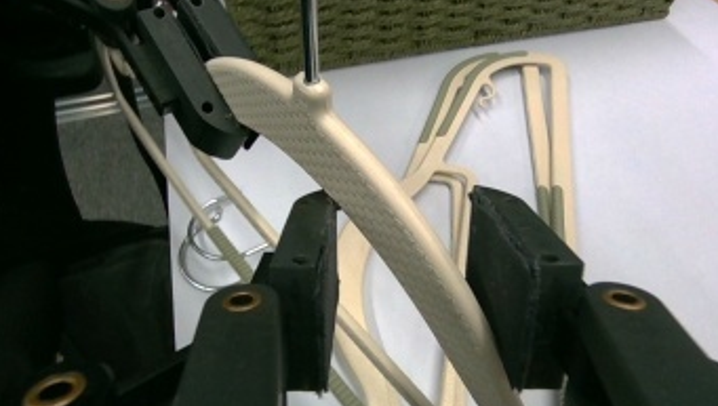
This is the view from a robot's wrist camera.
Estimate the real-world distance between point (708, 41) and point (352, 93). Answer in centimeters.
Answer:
That's roughly 30.9 cm.
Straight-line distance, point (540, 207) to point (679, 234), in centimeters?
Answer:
Around 7.9 cm, point to point.
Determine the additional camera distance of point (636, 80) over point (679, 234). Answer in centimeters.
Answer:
Just about 8.7 cm.
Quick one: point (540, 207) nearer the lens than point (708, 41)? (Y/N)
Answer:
Y
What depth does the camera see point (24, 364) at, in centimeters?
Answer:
Roughly 28.3 cm from the viewpoint.
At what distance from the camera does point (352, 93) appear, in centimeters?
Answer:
It's roughly 33.1 cm from the lens.
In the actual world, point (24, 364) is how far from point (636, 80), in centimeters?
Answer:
Roughly 46.6 cm in a straight line.
